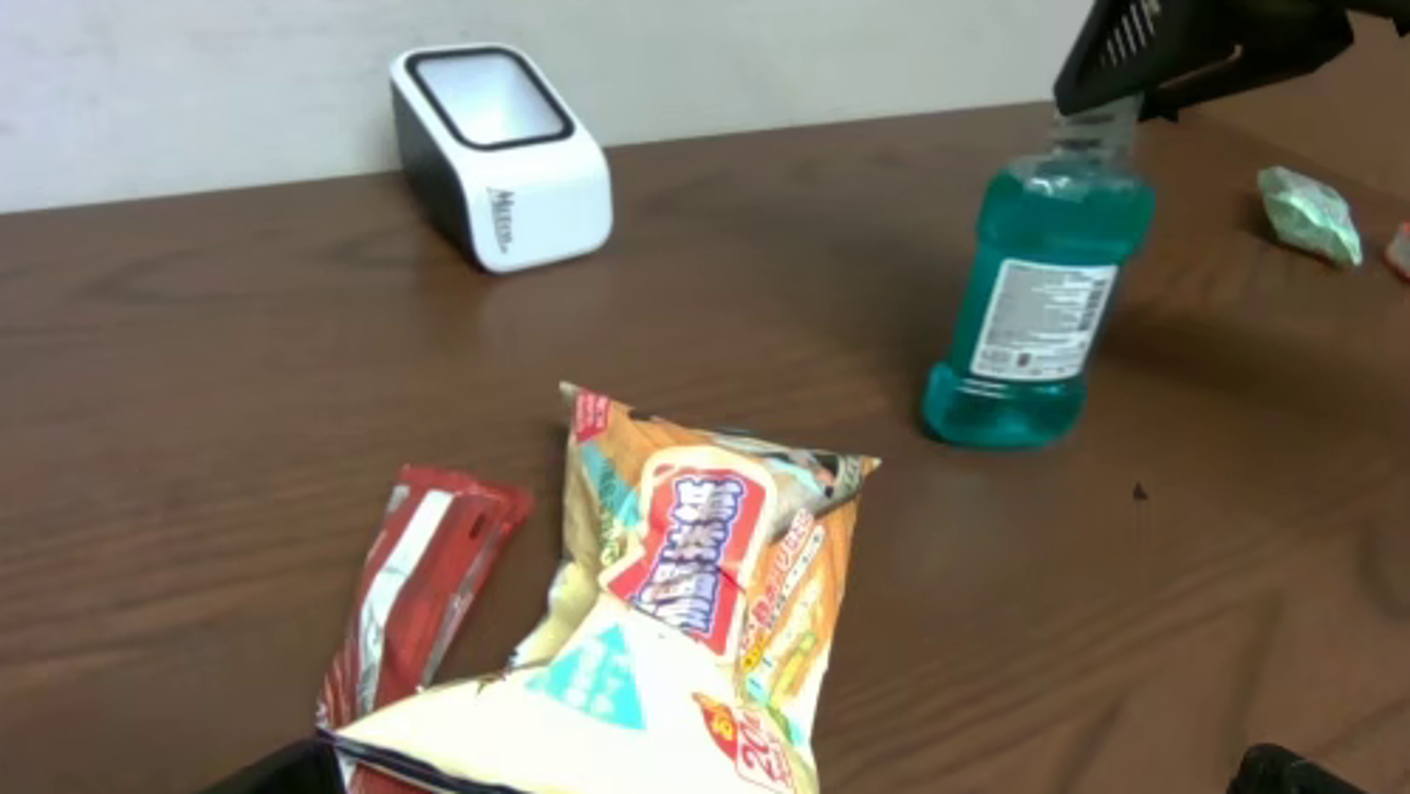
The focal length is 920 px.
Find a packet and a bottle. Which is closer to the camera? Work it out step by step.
Packet: at (631, 741), depth ≈ 24.1 cm
Bottle: at (1069, 204), depth ≈ 35.9 cm
Compare the depths: 24.1 < 35.9
Closer: packet
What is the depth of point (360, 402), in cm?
41.6
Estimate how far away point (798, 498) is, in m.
0.32
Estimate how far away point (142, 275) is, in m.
0.47
